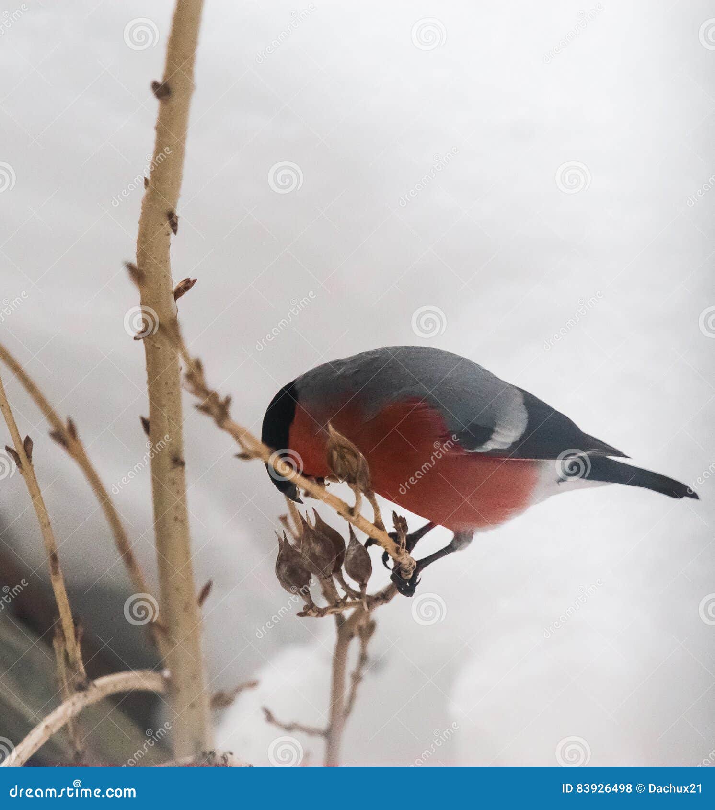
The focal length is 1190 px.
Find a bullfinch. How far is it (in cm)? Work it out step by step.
Location: (443, 440)
Endpoints: (271, 404), (696, 495)
Span in the image = √((696 - 271)² + (495 - 404)²) = 435 px
Actual span ≈ 14.5 cm
Distance = focal length × actual span / span in the image = 1190 × 14.5 / 435 = 39.7 cm
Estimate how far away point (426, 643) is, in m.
0.408
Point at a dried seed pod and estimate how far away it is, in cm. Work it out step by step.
Location: (347, 460)
Endpoints: (328, 423), (367, 491)
Span in the image = √((367 - 328)² + (491 - 423)²) = 78 px
Actual span ≈ 2.4 cm
Distance = focal length × actual span / span in the image = 1190 × 2.4 / 78 = 36.6 cm
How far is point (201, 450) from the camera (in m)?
0.407
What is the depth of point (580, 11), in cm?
41.5
